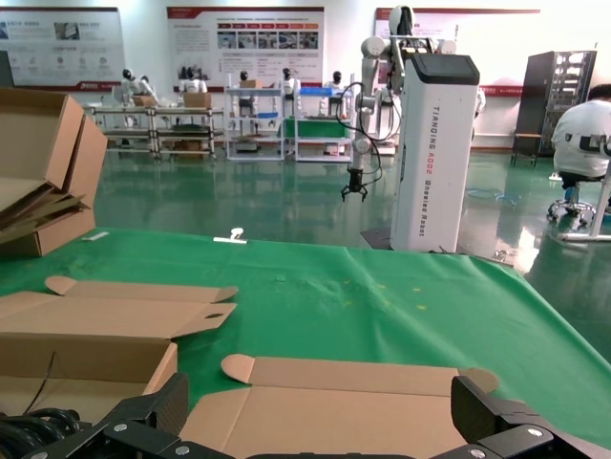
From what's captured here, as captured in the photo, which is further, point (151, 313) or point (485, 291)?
point (485, 291)

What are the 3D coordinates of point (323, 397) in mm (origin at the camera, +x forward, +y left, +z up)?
(391, -17, -174)

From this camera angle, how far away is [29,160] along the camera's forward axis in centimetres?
68.8

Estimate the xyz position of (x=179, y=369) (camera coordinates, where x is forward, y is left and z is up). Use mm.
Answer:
(430, 147, -160)

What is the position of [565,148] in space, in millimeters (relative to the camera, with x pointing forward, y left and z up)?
(2782, -1943, 619)

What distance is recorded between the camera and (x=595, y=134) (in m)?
2.602

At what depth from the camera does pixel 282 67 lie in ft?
18.192

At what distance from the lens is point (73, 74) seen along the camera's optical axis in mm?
5591

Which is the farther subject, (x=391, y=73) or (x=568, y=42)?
(x=568, y=42)

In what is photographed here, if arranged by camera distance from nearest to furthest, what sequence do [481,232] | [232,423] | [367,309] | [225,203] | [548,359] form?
[232,423]
[548,359]
[367,309]
[481,232]
[225,203]

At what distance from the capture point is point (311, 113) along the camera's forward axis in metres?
5.527

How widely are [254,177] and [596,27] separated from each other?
4866 millimetres

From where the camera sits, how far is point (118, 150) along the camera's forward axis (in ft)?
18.588

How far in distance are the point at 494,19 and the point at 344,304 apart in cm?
583.2

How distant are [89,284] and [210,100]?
5176mm

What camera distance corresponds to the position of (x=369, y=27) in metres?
5.244

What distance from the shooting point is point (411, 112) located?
1.462m

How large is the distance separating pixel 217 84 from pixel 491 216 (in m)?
4.392

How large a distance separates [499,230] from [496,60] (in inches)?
137.40

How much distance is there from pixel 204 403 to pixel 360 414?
15.7cm

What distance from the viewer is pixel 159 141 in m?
5.544

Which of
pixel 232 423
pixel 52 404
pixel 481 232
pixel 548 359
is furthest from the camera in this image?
pixel 481 232

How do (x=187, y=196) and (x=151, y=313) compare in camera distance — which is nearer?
(x=151, y=313)
